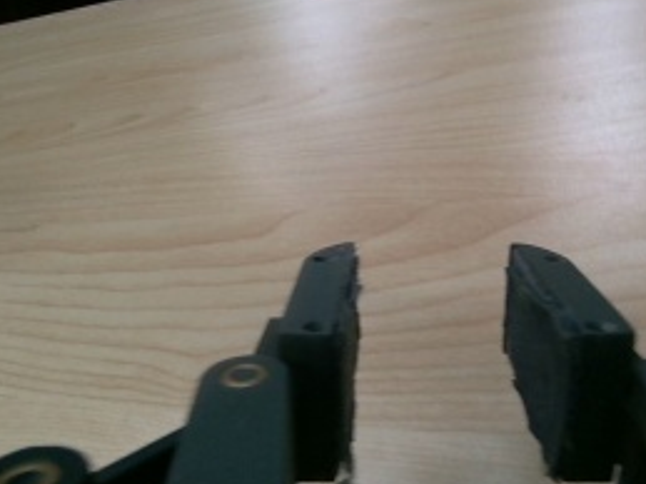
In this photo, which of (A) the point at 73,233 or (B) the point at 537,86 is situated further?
(A) the point at 73,233

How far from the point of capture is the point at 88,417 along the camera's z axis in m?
0.170

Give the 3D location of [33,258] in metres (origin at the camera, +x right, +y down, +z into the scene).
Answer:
(-0.123, 0.007, 0.249)

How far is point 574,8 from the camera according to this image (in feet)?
0.875

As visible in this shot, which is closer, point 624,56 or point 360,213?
point 360,213

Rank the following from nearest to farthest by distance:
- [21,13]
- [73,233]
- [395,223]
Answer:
[395,223] < [73,233] < [21,13]

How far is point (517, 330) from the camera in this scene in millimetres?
89

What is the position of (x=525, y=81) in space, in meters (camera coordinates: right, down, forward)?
(0.089, -0.071, 0.231)

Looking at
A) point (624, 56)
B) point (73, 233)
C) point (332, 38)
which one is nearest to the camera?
point (624, 56)

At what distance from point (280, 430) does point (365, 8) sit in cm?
34.0

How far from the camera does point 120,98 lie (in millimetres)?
359

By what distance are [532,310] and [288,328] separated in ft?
0.124

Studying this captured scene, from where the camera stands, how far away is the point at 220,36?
1.288 feet

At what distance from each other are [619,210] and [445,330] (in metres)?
0.069

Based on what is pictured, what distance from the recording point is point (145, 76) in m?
0.377

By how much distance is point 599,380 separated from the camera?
6.8cm

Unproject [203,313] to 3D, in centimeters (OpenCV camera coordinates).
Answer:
(-3.9, 2.4, 18.8)

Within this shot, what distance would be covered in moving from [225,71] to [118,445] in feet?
0.803

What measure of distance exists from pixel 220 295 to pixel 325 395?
122mm

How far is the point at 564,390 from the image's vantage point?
7.0 cm

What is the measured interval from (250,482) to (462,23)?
291mm

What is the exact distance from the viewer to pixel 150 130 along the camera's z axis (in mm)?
310

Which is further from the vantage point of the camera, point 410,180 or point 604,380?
point 410,180
